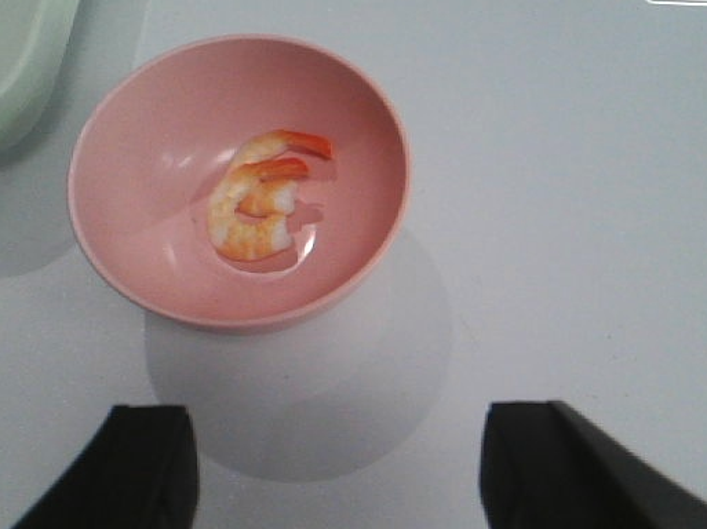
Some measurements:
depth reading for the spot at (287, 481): 276 mm
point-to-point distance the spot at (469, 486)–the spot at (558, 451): 189 mm
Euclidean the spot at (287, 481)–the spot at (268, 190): 129 mm
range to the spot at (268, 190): 313 mm
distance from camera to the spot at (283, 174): 317 mm
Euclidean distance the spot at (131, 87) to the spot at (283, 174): 76 mm
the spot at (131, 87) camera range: 287 mm
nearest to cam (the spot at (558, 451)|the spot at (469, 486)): The spot at (558, 451)
